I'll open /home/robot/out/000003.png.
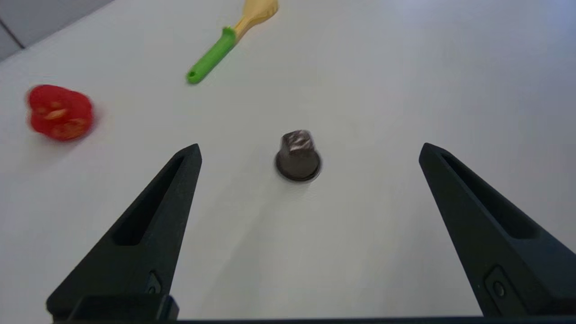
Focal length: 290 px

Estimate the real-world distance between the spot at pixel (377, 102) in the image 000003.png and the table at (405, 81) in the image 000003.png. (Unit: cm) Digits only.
4.2

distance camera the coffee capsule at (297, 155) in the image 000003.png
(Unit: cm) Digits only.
20.0

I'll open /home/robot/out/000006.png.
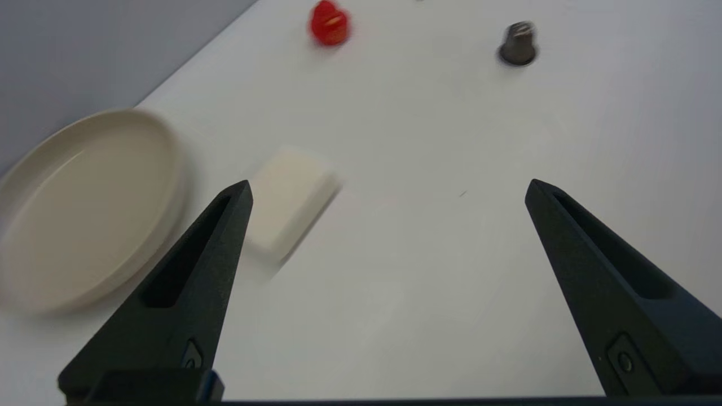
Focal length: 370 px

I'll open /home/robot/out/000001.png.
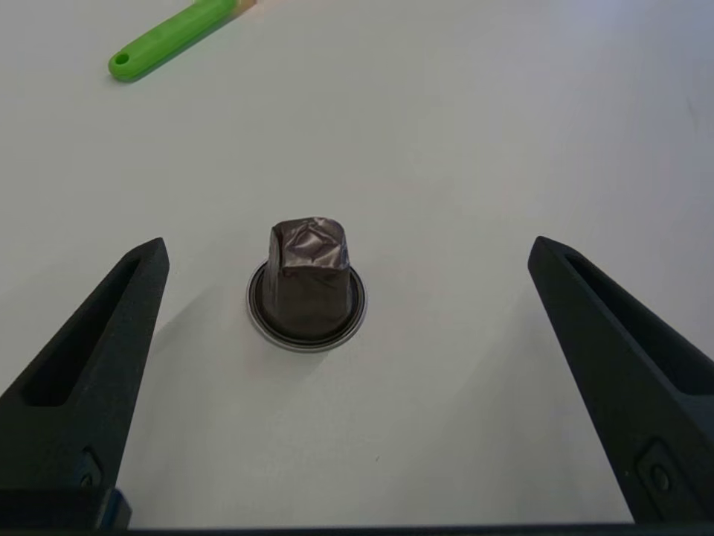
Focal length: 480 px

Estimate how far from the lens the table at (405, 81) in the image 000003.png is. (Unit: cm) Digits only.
27.4

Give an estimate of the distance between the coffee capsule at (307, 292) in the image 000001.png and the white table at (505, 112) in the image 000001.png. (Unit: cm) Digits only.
13.7

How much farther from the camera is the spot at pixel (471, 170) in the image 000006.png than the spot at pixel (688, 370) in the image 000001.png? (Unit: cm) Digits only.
20.9

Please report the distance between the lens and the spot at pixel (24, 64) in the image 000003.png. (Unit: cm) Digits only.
31.5

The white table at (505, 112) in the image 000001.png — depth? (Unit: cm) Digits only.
21.4

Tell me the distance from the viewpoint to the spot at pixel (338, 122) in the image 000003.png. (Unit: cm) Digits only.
24.6

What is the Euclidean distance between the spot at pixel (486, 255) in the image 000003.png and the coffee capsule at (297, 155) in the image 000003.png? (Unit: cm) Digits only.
13.4

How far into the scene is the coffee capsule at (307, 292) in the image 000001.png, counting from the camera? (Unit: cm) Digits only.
12.8

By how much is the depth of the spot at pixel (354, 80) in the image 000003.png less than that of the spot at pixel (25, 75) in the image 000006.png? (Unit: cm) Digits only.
7.3

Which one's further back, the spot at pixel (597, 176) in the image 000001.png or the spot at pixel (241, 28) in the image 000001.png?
spot at pixel (241, 28) in the image 000001.png

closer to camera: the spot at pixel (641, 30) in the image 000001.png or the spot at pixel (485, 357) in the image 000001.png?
spot at pixel (485, 357) in the image 000001.png

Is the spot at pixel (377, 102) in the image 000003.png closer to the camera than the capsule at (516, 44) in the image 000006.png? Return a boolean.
true

